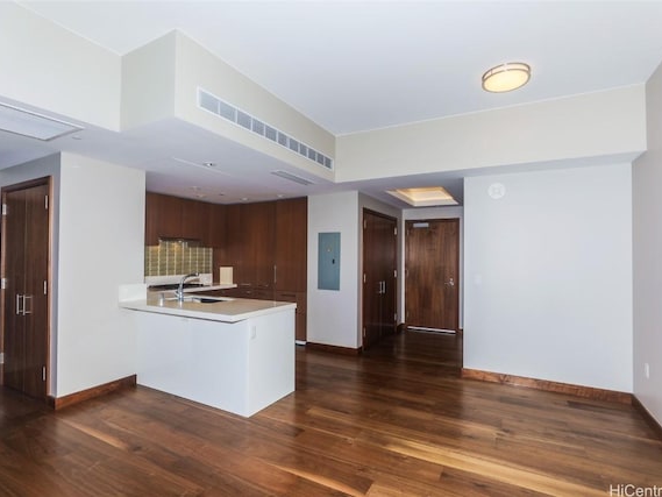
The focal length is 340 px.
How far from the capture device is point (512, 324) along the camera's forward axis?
397cm

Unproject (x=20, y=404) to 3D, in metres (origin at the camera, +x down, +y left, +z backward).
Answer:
(1.52, 3.04, -3.34)

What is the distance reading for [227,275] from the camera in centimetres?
643

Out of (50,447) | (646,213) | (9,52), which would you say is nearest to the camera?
(9,52)

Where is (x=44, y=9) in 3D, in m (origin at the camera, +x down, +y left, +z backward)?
(-1.51, 1.81, -2.16)

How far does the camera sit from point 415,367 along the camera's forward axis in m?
4.55

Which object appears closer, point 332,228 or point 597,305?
point 597,305

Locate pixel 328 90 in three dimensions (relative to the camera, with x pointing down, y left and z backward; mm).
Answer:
(-1477, 23, -3172)

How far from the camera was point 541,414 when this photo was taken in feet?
10.4

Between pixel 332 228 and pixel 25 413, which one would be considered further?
pixel 332 228

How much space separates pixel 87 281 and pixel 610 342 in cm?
540

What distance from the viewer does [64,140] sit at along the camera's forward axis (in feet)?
9.50

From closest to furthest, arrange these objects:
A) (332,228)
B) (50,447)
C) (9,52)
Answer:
(9,52) < (50,447) < (332,228)

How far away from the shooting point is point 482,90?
10.3 ft

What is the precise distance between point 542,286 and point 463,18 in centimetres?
294

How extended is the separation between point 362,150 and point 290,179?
0.98 metres

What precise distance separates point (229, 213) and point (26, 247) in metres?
3.26

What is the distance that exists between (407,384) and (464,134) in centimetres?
288

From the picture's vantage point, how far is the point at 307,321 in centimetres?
555

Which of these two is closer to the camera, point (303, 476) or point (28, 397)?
point (303, 476)

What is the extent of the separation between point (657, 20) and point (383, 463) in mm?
3515

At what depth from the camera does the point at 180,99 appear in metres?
2.39

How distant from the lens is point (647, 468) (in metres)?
2.35
